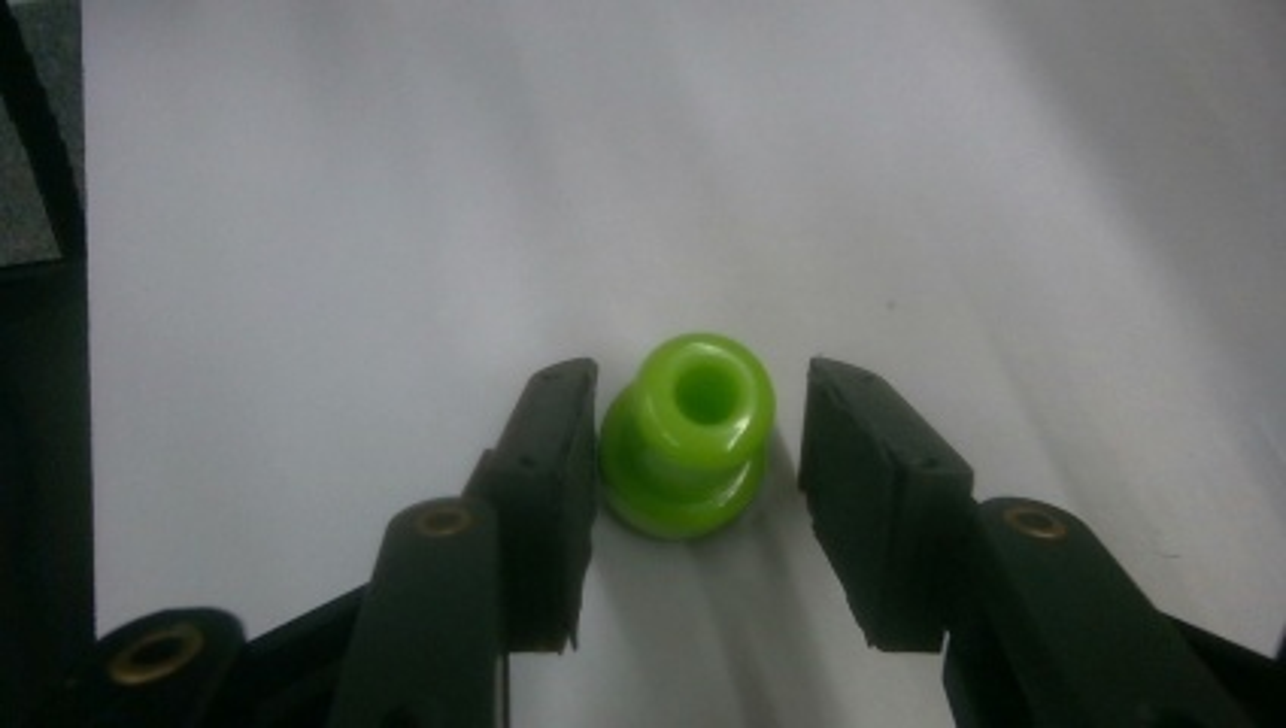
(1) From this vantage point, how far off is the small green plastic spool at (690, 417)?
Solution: About 7.9cm.
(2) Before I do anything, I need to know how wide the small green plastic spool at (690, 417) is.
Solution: About 2.0cm.
